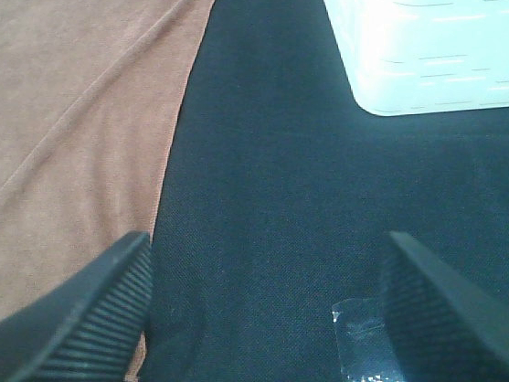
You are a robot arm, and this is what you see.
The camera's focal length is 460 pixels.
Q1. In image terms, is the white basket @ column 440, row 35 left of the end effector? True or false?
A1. False

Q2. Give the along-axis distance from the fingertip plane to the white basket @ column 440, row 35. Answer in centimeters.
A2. 28

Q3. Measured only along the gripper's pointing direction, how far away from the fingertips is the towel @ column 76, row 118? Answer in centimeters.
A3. 37

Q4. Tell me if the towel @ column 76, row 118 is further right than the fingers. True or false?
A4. False

